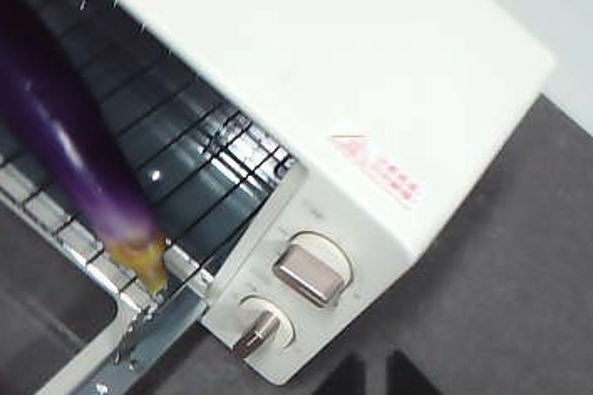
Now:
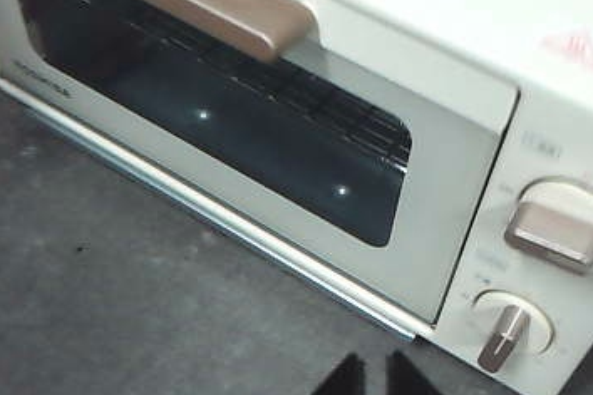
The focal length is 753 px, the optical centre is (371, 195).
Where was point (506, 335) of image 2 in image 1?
[258, 333]
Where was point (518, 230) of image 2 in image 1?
[282, 265]
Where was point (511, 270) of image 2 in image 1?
[273, 287]
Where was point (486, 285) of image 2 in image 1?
[253, 292]
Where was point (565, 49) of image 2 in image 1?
[344, 147]
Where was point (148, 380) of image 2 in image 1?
out of view
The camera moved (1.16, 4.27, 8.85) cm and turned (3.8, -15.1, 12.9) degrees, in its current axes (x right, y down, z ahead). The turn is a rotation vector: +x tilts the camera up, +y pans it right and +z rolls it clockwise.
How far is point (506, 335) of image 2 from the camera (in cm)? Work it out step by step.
Same point in image 1: (258, 333)
Lens distortion: small
Corrected for the turn = (258, 333) rotated by (-3.8, 15.1, -12.9) degrees = (496, 385)
Parallax in y = 385 − 335 = 50 px
Pixels from centre = 385 − 195 = 190 px
Depth = (focal length × move down − pixels from centre × move ahead) / parallax = (753 × 4.27 − 190 × 8.85) / 50 = (3215.31 − 1681.5) / 50 = 1533.81 / 50 = 30.7 cm
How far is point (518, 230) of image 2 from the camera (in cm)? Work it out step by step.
Same point in image 1: (282, 265)
Lens distortion: small
Corrected for the turn = (282, 265) rotated by (-3.8, 15.1, -12.9) degrees = (504, 312)
Parallax in y = 312 − 230 = 82 px
Pixels from centre = 312 − 195 = 117 px
Depth = (focal length × move down − pixels from centre × move ahead) / parallax = (753 × 4.27 − 117 × 8.85) / 82 = (3215.31 − 1035.45) / 82 = 2179.86 / 82 = 26.6 cm
